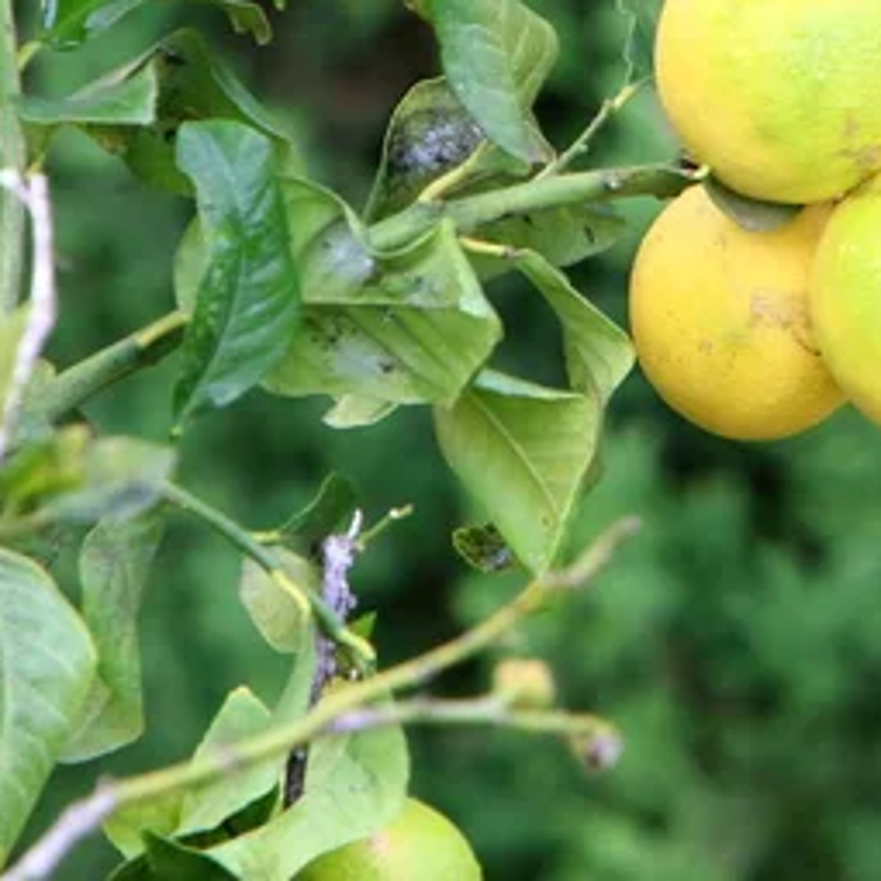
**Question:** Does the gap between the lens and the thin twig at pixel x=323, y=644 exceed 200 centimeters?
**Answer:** Nope.

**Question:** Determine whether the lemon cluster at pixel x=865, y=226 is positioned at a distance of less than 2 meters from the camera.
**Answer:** Yep.

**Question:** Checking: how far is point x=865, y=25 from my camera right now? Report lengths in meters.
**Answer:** 0.82 meters.

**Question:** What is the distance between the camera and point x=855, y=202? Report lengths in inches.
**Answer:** 33 inches.

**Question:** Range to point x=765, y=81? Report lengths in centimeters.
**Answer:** 81 centimeters.

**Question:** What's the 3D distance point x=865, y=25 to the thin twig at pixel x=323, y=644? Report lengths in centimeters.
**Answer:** 19 centimeters.

